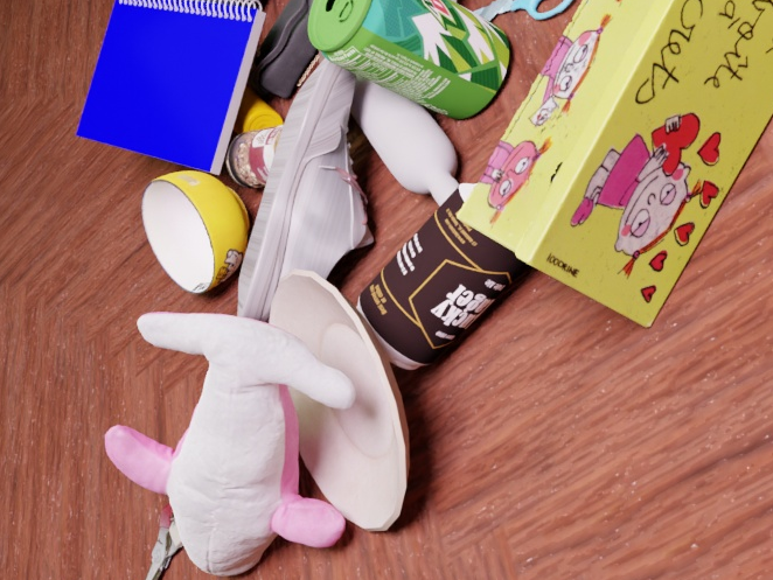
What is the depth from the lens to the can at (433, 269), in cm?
74.7
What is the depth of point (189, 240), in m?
0.995
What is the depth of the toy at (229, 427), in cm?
79.0
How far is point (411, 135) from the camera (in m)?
0.829
